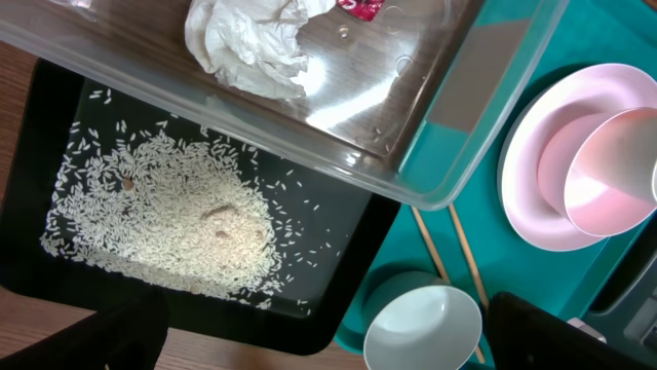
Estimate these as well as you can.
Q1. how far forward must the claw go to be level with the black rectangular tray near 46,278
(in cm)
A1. 14.2 cm or so.

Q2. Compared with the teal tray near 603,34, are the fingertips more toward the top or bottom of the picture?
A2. The fingertips are closer to the bottom edge than the teal tray near 603,34.

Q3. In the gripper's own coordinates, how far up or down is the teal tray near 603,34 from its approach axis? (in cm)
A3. The gripper's vertical error to the teal tray near 603,34, expressed in its own frame, is 6.4 cm up.

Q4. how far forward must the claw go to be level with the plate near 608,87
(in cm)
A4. 24.6 cm or so.

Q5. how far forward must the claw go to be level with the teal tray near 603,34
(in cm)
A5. 26.9 cm or so.

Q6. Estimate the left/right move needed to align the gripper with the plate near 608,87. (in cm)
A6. Estimate: 25.9 cm to the right.

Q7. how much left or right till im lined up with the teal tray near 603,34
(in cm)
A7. It comes to 25.5 cm to the right.

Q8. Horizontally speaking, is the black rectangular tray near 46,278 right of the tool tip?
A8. No.

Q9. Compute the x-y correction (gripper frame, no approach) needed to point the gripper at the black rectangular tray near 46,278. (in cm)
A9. You'd move 23.6 cm to the left and 11.8 cm down.

